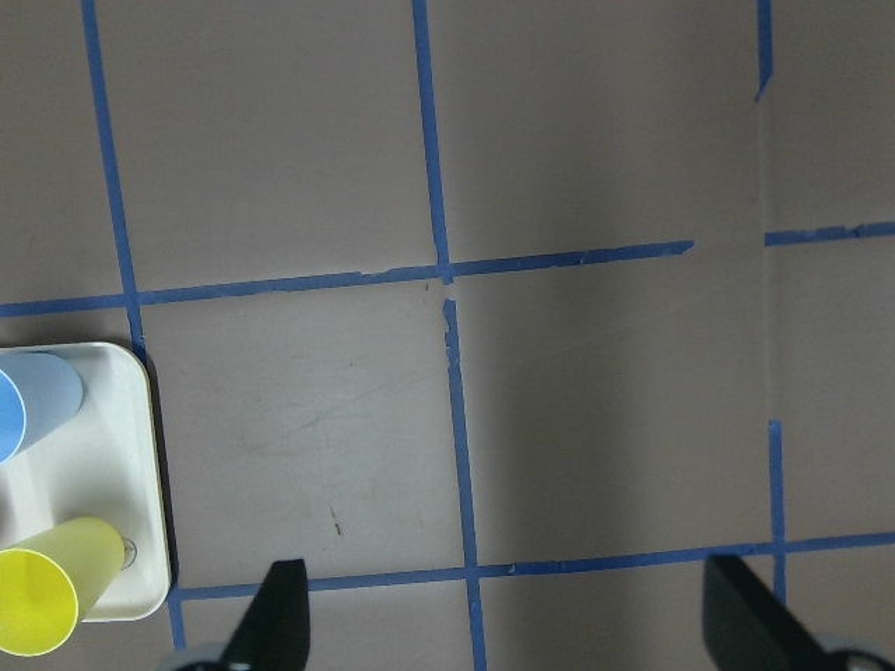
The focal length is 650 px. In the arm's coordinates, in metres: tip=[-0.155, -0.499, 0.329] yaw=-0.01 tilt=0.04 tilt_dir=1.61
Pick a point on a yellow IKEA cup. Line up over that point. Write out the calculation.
Yellow IKEA cup: at (70, 580)
Where the gripper would land: (472, 380)
Error right in the picture ≈ -0.275 m
Error up in the picture ≈ -0.122 m
Picture right, in the arm's axes = (cos(yaw), sin(yaw)) = (cos(-0.01), sin(-0.01)) = (1.000, -0.010)
Picture up, in the arm's axes = (-sin(yaw), cos(yaw)) = (0.010, 1.000)
Move = error right * picture right + error up * picture up = -0.275 * (1.000, -0.010) + (-0.122) * (0.010, 1.000) = (-0.276, -0.119) m
Target = tip + move = (-0.155, -0.499) + (-0.276, -0.119) = (-0.431, -0.618) m
Distance to move = sqrt((-0.276)^2 + (-0.119)^2) = 0.301 m
Lined up to begin with (within 0.02 m)? 0.301 >= 0.02, so no
